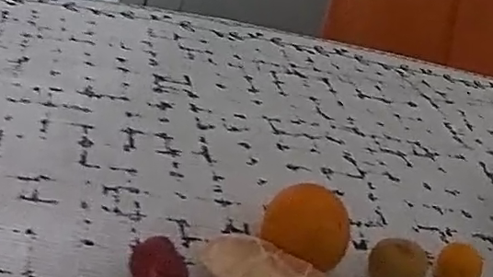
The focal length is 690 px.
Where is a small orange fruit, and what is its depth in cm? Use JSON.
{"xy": [306, 219], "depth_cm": 28.9}
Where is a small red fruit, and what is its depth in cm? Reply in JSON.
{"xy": [158, 272], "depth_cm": 26.2}
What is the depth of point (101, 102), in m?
0.40
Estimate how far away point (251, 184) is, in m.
0.35
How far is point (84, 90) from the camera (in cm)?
40.8
